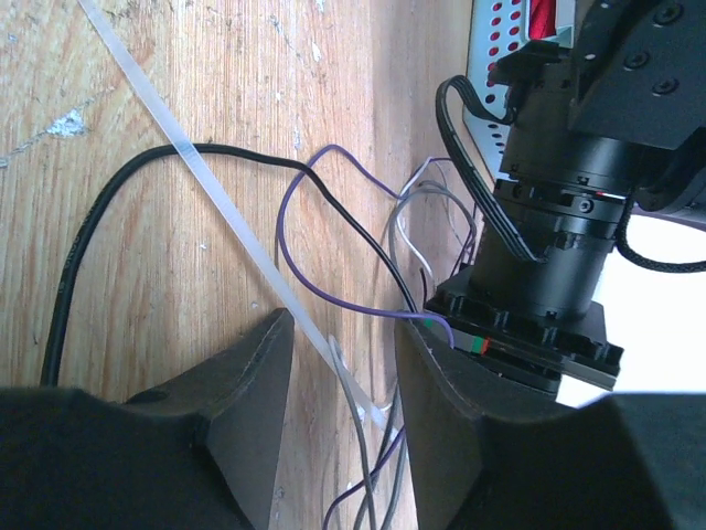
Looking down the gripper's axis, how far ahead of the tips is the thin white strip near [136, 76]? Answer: 2.1 cm
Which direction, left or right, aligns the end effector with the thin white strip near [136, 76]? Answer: Left
